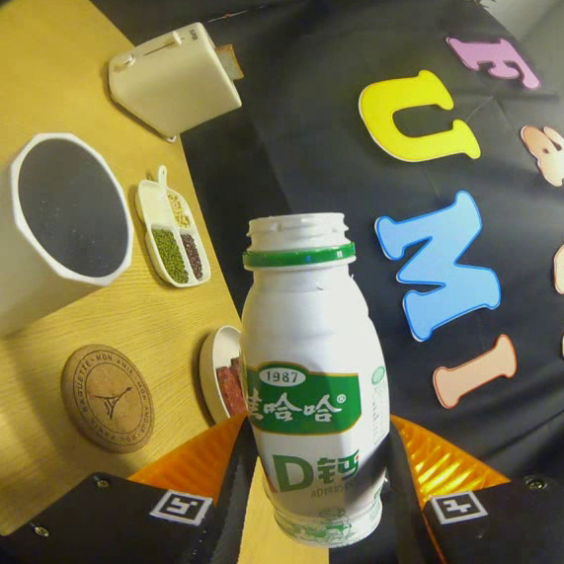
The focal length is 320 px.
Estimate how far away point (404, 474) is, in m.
0.088
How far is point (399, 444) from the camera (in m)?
0.109
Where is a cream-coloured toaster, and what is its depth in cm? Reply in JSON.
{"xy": [176, 79], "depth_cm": 34.0}
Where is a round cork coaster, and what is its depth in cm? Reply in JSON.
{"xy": [109, 398], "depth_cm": 18.6}
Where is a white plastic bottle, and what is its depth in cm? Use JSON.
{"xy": [313, 367], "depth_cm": 9.5}
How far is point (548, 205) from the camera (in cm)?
81.4
